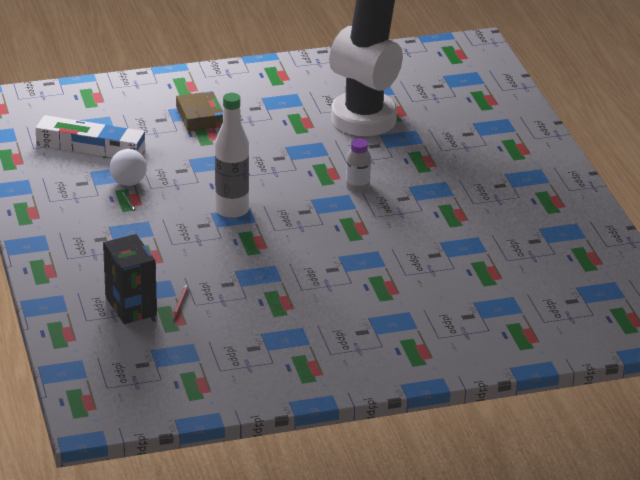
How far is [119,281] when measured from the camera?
3552 mm

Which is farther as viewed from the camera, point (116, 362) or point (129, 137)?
point (129, 137)

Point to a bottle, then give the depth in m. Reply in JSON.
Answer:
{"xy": [358, 166], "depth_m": 3.901}

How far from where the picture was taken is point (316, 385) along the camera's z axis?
3464 millimetres

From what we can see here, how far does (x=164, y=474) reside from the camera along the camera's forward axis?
4494mm

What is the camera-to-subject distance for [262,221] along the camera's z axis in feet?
12.627

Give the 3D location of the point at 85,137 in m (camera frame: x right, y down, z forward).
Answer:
(-0.433, -0.189, 4.003)

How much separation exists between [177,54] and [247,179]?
2.168 m

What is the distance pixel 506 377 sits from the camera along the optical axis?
349.1cm

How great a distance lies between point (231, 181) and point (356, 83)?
1.251 feet

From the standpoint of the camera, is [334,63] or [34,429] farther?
[34,429]

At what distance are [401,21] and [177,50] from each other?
2.135 feet

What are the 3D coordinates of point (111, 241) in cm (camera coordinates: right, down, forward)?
(-34.5, 0.2, 358.7)

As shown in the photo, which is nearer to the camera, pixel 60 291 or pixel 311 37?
pixel 60 291

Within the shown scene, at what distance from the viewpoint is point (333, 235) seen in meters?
3.817

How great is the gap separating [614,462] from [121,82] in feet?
4.297

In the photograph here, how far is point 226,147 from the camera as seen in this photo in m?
3.779

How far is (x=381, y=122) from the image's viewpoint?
407.9cm
